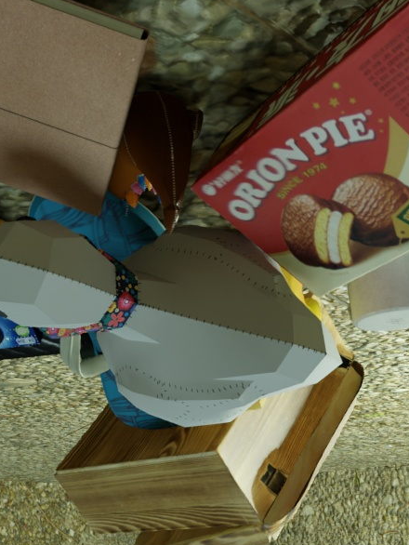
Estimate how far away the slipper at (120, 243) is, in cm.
73.1
